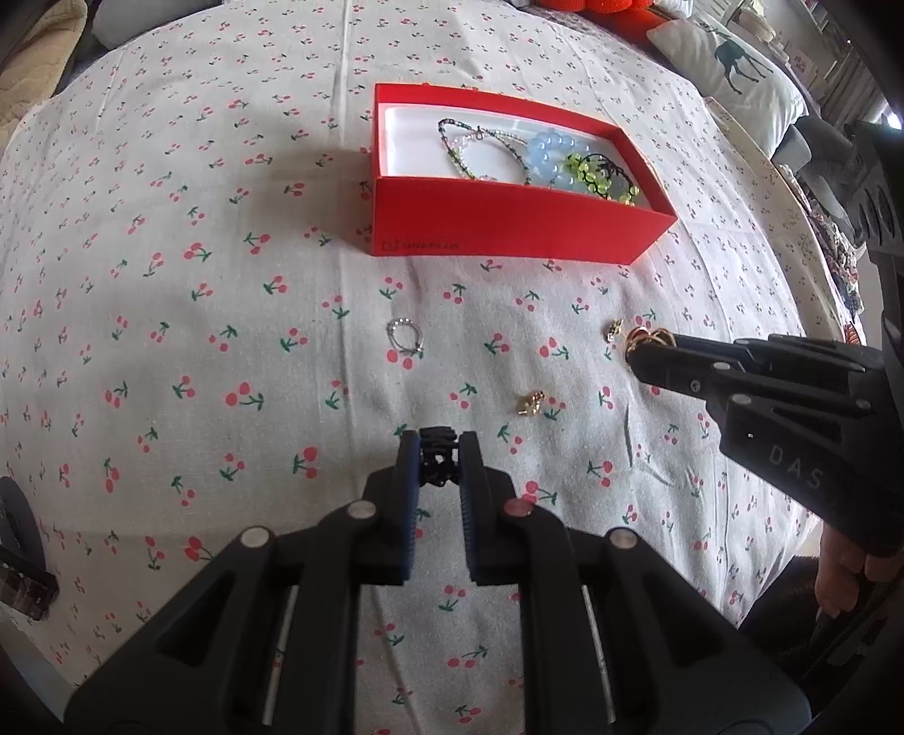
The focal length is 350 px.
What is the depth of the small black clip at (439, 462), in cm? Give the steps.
True size ≈ 2.2 cm
Edges: (439, 426), (439, 487)
Apparent size = 487 - 426 = 61 px
Depth = focal length * true size / apparent size = 350 * 2.2 / 61 = 12.6 cm
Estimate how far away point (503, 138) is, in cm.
17.9
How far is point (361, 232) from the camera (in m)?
0.177
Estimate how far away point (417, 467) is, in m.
0.099
